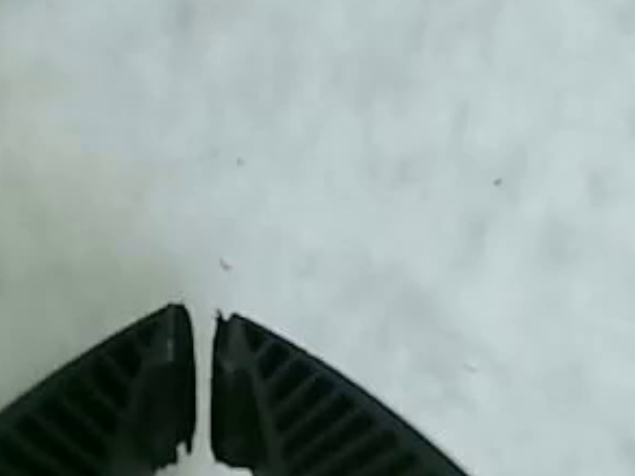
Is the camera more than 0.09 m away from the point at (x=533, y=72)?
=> yes
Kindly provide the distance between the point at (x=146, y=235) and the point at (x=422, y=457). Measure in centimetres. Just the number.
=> 5
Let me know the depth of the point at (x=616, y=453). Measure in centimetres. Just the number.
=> 13
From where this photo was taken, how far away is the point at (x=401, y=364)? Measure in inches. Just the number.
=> 5
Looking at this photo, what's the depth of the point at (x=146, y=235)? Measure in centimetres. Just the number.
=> 13
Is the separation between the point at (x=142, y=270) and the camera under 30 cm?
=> yes
